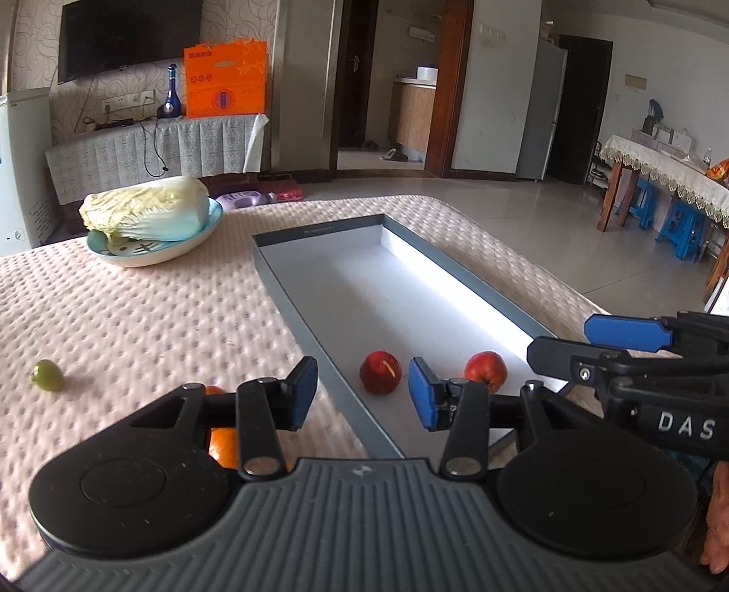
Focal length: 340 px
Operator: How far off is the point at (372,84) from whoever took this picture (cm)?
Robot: roughly 305.9 cm
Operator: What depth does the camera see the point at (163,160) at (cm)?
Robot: roughly 138.5 cm
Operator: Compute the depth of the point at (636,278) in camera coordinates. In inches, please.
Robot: roughly 63.8 in
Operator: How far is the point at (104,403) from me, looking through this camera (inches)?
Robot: roughly 7.6 in
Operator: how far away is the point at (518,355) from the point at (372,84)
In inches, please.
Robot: roughly 137.6 in
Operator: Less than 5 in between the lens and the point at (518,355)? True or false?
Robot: false
